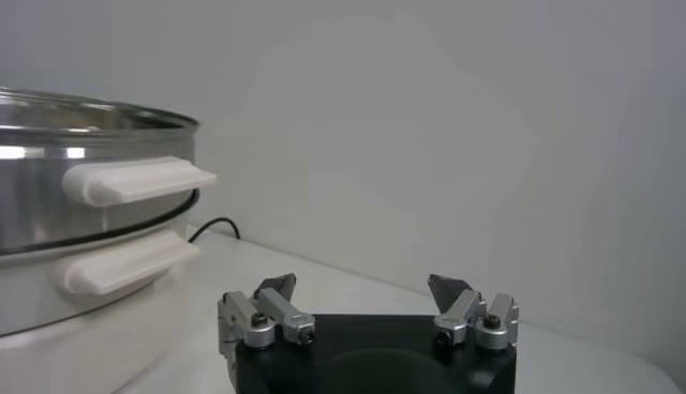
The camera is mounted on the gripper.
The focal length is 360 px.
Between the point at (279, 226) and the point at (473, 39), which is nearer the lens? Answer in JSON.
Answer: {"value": "point at (473, 39)"}
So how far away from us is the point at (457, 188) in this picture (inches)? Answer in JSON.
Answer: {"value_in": 19.5}
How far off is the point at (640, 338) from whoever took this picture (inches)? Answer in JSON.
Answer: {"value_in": 17.9}
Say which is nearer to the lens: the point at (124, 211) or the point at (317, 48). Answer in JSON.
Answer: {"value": "point at (124, 211)"}
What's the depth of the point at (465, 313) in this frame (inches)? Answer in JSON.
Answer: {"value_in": 6.4}
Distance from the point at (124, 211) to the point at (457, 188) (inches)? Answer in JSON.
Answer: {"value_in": 15.7}
